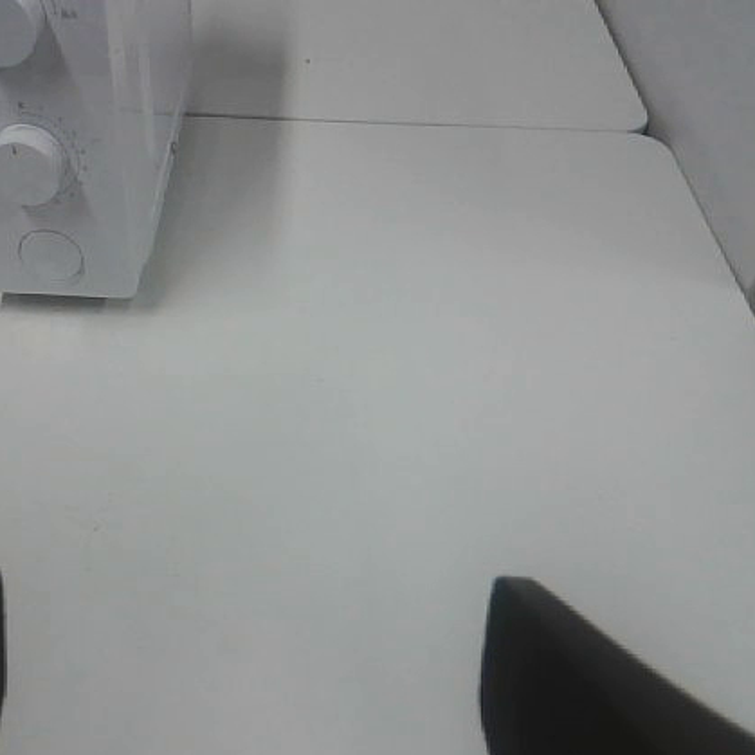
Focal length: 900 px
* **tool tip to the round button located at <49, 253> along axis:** 40.3 cm
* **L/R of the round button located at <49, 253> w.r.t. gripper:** left
